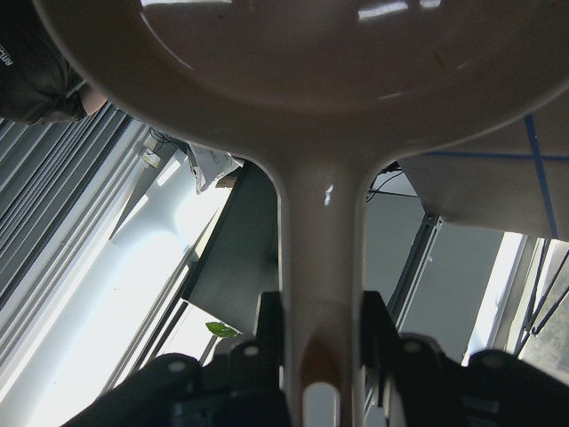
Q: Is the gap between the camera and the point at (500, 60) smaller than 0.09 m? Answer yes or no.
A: No.
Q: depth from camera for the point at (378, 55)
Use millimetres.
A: 160 mm.
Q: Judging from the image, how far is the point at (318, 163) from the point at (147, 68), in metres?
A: 0.07 m.
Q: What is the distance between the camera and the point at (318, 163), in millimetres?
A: 131 mm.
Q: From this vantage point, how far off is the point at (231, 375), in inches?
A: 4 in.
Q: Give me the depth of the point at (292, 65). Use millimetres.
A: 162 mm.
